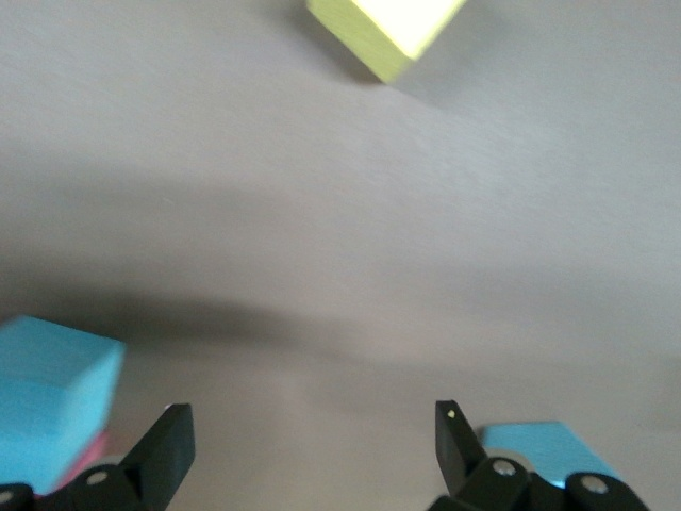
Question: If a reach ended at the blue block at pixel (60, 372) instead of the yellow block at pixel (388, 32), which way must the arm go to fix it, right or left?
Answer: right

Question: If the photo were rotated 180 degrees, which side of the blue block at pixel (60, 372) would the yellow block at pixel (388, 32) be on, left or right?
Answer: left

